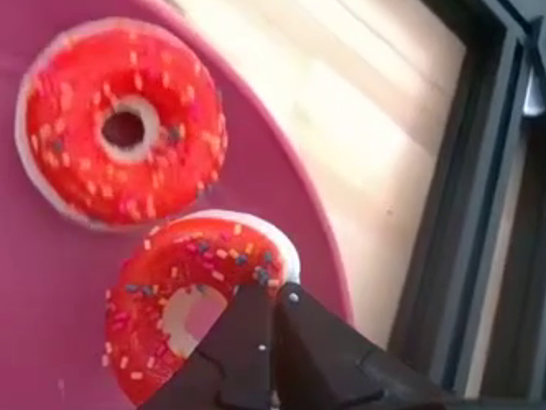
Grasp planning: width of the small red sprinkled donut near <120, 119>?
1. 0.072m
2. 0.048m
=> 2. 0.048m
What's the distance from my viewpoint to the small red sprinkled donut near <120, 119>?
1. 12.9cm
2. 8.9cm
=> 1. 12.9cm
